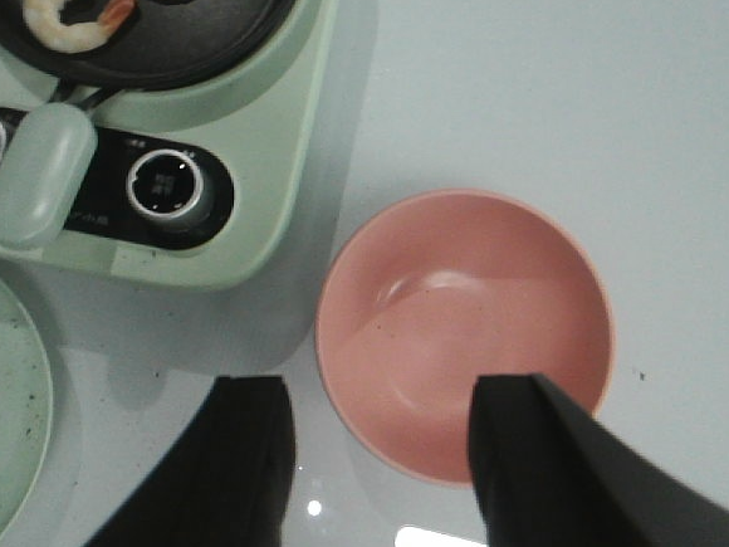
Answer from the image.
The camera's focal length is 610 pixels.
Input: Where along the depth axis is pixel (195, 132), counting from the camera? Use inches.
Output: 11.6 in
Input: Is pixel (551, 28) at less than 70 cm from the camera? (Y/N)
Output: Y
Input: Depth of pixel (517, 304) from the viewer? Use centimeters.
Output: 31.4 cm
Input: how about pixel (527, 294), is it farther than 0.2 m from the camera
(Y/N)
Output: Y
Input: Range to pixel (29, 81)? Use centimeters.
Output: 29.6 cm
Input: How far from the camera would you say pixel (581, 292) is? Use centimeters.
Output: 28.8 cm
